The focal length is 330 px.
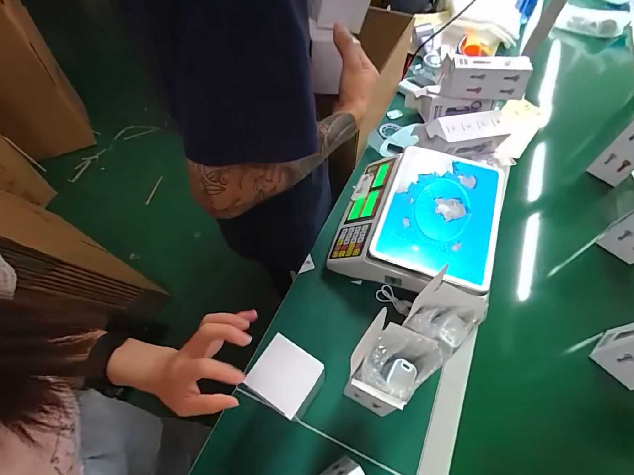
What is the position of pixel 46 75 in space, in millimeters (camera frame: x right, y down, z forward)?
(-1121, -675, 1375)

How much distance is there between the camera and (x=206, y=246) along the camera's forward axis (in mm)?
1537

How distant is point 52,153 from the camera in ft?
5.096

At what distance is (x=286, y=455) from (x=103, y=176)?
1.711 meters

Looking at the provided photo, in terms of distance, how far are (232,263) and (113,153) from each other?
105.3 cm

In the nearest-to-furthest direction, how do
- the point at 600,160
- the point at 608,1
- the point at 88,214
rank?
1. the point at 600,160
2. the point at 608,1
3. the point at 88,214

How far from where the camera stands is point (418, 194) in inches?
23.85

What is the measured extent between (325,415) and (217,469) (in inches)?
6.83

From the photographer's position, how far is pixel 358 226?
0.628 m

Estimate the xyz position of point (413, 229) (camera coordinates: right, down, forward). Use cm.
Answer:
(16.7, -1.5, 57.2)

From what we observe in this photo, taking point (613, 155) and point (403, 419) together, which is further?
point (613, 155)

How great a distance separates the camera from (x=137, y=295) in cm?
114.1

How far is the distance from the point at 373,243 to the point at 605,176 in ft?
2.065

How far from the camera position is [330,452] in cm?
49.4

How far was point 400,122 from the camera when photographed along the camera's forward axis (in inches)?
35.49

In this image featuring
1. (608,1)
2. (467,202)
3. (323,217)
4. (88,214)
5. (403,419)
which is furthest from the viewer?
(88,214)

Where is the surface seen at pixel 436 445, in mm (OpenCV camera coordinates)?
(177, 309, 491)

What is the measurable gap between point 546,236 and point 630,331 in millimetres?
531

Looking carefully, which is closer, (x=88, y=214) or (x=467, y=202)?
(x=467, y=202)

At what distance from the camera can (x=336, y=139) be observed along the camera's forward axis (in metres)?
0.439

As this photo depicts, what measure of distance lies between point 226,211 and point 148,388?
0.210 meters

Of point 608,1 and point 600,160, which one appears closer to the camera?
point 600,160

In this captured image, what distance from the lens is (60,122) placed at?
1480 millimetres
